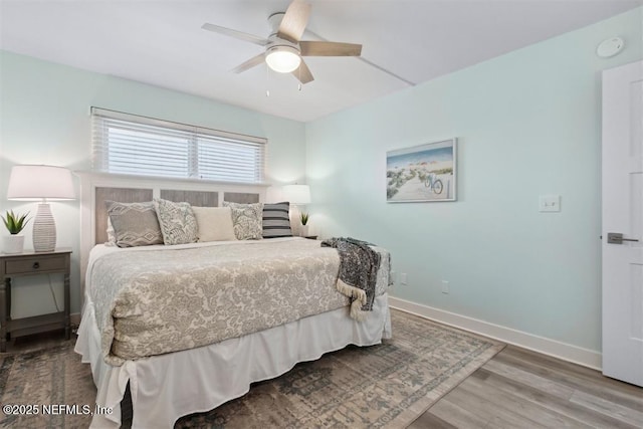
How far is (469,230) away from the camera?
2.87 meters

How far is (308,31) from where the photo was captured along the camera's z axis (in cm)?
225

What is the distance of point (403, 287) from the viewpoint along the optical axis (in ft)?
11.2

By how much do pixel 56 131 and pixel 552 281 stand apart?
4.44m

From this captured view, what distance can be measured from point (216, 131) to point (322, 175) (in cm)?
155

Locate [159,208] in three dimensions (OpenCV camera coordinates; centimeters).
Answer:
(-143, -5, 271)

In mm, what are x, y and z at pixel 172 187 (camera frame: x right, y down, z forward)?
(-1649, -300, 3393)

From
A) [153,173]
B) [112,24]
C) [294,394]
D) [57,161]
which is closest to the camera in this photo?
[294,394]

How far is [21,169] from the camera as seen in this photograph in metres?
2.44

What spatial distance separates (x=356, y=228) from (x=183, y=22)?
9.05 feet

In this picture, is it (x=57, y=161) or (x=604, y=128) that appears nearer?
(x=604, y=128)

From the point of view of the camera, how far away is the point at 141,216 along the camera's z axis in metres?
2.64

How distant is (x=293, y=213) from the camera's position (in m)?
4.59

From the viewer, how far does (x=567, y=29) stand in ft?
7.38

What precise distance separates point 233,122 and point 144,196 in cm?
143

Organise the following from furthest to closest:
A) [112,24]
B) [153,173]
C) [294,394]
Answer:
[153,173] → [112,24] → [294,394]

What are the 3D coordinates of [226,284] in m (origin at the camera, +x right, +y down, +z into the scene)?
(-0.50, 0.37, 1.63)

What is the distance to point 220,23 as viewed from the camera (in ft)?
7.26

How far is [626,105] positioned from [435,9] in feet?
4.51

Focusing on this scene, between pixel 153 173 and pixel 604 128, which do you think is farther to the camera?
pixel 153 173

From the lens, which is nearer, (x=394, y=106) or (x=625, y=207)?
(x=625, y=207)

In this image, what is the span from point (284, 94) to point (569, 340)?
349 cm

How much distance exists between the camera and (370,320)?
239 cm
